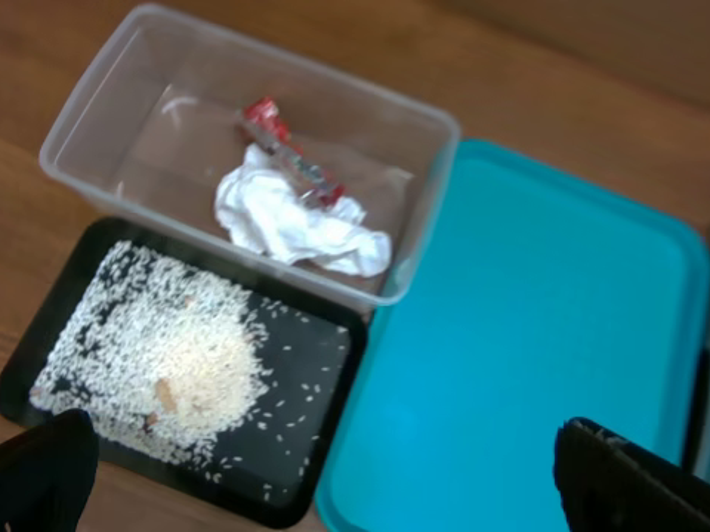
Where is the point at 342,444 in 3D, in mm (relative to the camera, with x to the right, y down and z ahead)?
(-12, 158, 425)

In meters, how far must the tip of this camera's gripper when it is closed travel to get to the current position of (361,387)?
0.354

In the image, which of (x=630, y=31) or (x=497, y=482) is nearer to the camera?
(x=497, y=482)

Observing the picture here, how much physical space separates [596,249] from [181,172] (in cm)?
44.3

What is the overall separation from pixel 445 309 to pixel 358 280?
9.1 cm

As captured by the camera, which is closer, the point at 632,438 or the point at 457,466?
the point at 457,466

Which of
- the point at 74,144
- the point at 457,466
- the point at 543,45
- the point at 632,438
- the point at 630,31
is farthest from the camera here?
the point at 543,45

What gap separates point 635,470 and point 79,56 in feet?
1.993

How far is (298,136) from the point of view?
1.689 feet

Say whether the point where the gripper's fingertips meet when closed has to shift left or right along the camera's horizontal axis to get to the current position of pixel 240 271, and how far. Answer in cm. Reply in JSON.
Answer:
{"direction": "left", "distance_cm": 9.8}

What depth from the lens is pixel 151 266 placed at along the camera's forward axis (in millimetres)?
447

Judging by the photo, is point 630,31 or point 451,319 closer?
point 451,319

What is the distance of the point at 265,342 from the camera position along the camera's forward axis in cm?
44.3

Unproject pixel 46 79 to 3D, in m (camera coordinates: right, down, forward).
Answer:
(-0.328, -0.199, 0.491)

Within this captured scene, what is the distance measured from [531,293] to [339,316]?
199mm

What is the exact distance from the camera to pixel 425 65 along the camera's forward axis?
1.851ft

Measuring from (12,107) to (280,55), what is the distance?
29.3 centimetres

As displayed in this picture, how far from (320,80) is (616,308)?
0.374 metres

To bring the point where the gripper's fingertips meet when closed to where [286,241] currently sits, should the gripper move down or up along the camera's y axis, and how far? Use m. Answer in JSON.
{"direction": "up", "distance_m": 0.056}

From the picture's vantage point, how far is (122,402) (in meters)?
0.409

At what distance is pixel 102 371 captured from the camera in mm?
414

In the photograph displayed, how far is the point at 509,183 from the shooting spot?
52.8 cm

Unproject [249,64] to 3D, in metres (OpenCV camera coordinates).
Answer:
(-0.100, -0.190, 0.447)

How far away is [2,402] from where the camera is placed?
14.37 inches

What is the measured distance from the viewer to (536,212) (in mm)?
523

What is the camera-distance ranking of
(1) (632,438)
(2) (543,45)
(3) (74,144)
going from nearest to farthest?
(3) (74,144)
(1) (632,438)
(2) (543,45)

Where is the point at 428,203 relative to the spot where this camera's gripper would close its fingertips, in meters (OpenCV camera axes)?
(0.066, -0.086, 0.309)
